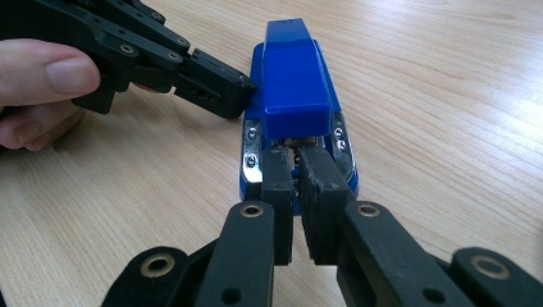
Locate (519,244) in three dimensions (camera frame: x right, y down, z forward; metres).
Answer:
(0.104, 0.039, 0.116)

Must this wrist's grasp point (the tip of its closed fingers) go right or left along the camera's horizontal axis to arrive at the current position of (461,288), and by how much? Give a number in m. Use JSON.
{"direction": "right", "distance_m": 0.027}

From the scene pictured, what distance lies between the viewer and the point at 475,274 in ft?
0.17

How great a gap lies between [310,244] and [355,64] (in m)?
0.16

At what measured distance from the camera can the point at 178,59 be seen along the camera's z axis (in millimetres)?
134

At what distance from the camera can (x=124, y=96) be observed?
20.0 cm

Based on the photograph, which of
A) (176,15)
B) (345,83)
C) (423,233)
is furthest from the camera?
(176,15)

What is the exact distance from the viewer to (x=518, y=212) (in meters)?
0.12

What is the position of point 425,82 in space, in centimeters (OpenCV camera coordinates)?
(10.1, -4.6, 18.1)

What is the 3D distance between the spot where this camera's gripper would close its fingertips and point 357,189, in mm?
42

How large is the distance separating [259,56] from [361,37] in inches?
3.44

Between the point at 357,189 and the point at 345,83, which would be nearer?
the point at 357,189

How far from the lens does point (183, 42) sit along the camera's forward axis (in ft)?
0.48

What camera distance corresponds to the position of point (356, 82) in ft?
0.61

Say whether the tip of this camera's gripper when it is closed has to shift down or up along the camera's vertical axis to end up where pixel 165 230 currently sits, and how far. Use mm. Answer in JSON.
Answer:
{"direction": "down", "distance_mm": 31}

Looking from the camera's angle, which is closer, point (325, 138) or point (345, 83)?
point (325, 138)

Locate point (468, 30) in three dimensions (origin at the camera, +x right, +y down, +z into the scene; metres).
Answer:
(0.152, -0.095, 0.213)

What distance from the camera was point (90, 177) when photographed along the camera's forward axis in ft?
0.52

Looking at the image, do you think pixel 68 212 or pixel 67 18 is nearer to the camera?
pixel 67 18

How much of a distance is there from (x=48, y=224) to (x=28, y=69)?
0.08 meters

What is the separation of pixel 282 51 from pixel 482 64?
163 mm

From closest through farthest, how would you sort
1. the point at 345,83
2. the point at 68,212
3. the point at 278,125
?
the point at 278,125
the point at 68,212
the point at 345,83

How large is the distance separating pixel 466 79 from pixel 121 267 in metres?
0.23

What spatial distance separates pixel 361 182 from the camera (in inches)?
5.53

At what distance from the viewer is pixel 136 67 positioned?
125 mm

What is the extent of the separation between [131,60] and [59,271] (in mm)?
102

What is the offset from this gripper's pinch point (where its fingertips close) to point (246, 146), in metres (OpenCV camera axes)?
(-0.020, -0.010, 0.017)
